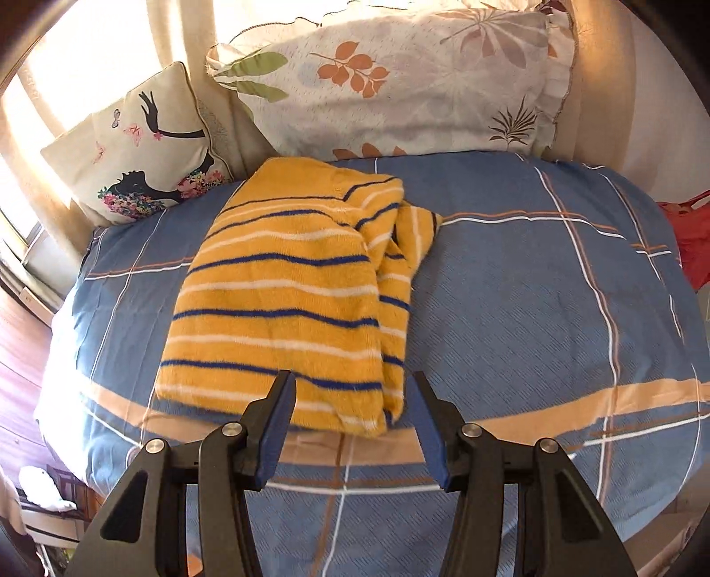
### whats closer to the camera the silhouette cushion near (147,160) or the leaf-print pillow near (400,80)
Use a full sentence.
In the depth comparison of the silhouette cushion near (147,160) and the leaf-print pillow near (400,80), the closer one is the leaf-print pillow.

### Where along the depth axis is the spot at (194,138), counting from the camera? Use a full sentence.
The camera sees the spot at (194,138) at a depth of 301 millimetres.

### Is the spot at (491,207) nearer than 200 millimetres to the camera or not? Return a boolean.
False

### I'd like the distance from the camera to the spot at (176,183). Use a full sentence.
The image puts the spot at (176,183) at a depth of 356 millimetres.

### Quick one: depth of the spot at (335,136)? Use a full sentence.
From where the picture was taken, the spot at (335,136) is about 315 millimetres away.

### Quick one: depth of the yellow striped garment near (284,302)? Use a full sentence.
The yellow striped garment near (284,302) appears at a camera distance of 178 millimetres.

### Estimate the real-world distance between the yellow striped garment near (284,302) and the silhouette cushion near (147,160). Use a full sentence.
Measured in 3D, the distance from the yellow striped garment near (284,302) to the silhouette cushion near (147,160) is 358 millimetres.

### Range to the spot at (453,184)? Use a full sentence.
The range from the camera to the spot at (453,184) is 284 millimetres.

